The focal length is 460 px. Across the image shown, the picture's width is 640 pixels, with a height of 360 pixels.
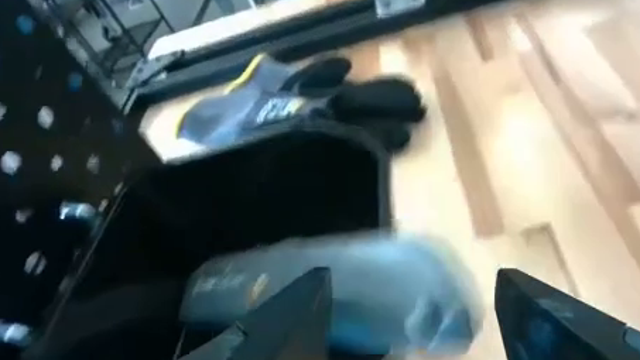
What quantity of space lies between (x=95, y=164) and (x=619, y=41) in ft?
1.225

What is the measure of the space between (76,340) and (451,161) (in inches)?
9.66

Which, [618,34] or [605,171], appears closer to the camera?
[605,171]

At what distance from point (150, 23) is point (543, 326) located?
3463 millimetres

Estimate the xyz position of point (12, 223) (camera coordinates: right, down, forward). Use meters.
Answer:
(-0.103, 0.015, 0.165)

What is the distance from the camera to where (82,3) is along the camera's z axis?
9.827 ft

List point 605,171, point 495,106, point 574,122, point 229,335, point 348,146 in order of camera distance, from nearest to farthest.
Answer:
point 229,335 < point 348,146 < point 605,171 < point 574,122 < point 495,106

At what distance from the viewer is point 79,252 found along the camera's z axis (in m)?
0.178

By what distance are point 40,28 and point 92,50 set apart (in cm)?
339.4

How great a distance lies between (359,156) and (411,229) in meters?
0.126

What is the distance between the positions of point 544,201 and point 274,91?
255 millimetres

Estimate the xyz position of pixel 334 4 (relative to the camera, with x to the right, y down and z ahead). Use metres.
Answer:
(0.017, -0.195, 0.523)

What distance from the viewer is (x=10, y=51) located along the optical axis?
0.182 m

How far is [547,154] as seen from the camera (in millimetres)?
290

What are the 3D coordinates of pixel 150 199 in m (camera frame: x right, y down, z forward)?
(-0.070, 0.009, 0.201)

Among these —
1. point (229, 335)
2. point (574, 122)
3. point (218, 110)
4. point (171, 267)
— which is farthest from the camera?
point (218, 110)

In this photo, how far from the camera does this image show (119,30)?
124.08 inches

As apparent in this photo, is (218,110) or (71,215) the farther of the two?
(218,110)

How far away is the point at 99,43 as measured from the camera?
10.598 ft

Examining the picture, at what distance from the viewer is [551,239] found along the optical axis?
0.805 ft

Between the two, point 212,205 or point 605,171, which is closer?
point 212,205

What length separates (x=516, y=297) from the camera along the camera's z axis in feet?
0.287

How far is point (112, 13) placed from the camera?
303.8 cm
